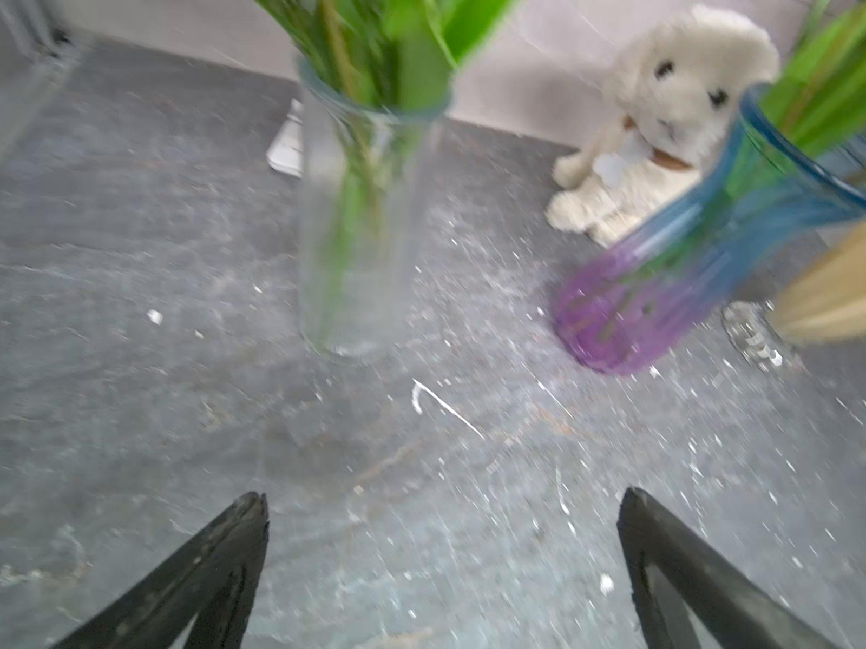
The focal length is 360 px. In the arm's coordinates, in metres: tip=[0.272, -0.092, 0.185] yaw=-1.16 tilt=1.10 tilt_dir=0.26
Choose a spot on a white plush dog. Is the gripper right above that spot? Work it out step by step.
White plush dog: at (671, 113)
Where the gripper would land: (368, 555)
Error right in the image ≈ 0.213 m
Error up in the image ≈ 0.306 m
Image right, in the arm's axes = (cos(yaw), sin(yaw)) = (cos(-1.16), sin(-1.16)) = (0.399, -0.917)
Image up, in the arm's axes = (-sin(yaw), cos(yaw)) = (0.917, 0.399)
Move = error right × image right + error up × image up = 0.213 × (0.399, -0.917) + 0.306 × (0.917, 0.399) = (0.366, -0.073) m
Goal = tip + move = (0.272, -0.092) + (0.366, -0.073) = (0.638, -0.165) m
Distance to move = √(0.366² + (-0.073)²) = 0.373 m
Lined up (within 0.02 m)? 0.373 ≥ 0.02, so no
